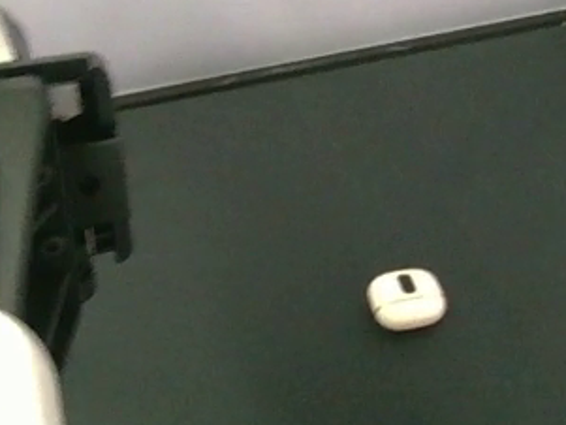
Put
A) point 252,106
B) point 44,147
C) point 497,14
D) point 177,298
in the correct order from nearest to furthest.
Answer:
point 44,147 < point 177,298 < point 252,106 < point 497,14

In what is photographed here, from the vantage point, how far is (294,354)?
0.60 metres

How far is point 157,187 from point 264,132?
0.11 m

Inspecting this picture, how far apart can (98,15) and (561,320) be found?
0.48 meters

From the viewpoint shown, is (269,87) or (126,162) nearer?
(126,162)

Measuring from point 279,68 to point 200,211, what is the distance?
0.665ft

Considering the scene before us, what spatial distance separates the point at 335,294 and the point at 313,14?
0.34 m

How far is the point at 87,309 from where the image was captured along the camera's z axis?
1.999 ft

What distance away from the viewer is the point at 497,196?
70.8cm

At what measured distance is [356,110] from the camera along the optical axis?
0.77m

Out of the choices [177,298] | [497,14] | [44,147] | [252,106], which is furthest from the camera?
[497,14]

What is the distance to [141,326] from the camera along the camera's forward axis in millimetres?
603

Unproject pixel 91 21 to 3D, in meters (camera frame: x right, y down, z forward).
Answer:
(-0.182, -0.180, 0.750)

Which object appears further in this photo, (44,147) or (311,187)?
(311,187)

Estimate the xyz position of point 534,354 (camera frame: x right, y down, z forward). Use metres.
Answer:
(0.183, 0.102, 0.612)

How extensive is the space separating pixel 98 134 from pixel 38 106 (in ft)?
0.11

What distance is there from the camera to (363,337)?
2.003 ft

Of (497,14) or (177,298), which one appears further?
(497,14)

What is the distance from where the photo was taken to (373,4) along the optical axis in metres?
0.86

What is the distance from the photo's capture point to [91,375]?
1.888 ft

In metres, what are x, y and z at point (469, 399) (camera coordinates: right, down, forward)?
(0.128, 0.129, 0.584)

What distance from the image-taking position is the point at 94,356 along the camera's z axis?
0.58m

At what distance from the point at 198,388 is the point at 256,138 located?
9.82 inches
